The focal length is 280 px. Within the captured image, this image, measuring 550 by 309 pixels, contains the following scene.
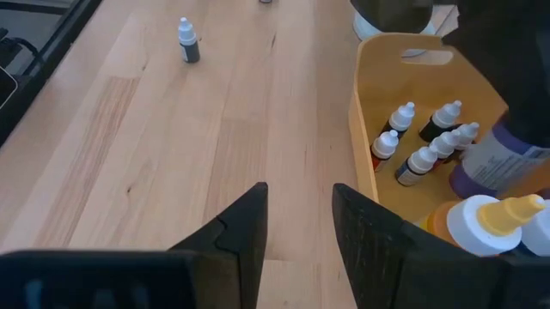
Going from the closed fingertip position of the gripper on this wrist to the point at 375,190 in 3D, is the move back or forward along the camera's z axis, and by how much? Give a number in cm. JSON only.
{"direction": "forward", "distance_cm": 7.1}

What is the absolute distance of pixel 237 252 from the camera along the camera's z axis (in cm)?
5.7

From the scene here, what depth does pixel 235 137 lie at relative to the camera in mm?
260

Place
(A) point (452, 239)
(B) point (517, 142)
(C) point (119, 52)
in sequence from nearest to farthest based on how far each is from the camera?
1. (A) point (452, 239)
2. (B) point (517, 142)
3. (C) point (119, 52)

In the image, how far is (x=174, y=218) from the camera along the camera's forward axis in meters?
0.215

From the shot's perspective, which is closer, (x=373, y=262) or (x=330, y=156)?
(x=373, y=262)

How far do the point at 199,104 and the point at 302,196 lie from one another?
139mm

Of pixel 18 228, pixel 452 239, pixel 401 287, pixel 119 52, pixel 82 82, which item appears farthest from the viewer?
pixel 119 52

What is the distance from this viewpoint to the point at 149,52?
1.032 ft

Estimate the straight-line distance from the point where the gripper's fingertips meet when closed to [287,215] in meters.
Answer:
0.117

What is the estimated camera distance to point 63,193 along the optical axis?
21.9 cm

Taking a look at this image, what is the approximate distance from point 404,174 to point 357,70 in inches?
3.74

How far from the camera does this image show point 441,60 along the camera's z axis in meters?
0.254

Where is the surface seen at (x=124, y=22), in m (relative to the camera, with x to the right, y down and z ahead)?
(-0.189, -0.164, 0.341)

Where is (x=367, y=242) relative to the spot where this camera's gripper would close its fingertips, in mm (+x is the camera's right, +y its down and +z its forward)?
(15, 6, -31)

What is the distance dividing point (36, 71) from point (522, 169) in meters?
0.426

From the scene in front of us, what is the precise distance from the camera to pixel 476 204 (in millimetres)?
132

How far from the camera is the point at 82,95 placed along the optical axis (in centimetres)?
27.4

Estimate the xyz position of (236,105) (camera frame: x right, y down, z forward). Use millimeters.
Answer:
(-40, -51, 281)

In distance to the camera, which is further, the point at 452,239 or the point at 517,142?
the point at 517,142

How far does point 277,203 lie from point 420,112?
0.595 ft

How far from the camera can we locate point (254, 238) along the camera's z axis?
0.068 meters

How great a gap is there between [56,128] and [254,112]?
182mm

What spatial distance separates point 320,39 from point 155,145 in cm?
23.6

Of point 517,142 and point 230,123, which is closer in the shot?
point 517,142

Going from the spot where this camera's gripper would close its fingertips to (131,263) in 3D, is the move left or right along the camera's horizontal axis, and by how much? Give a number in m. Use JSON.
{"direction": "left", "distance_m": 0.028}

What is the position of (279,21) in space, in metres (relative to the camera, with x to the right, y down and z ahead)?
(0.004, -0.175, 0.363)
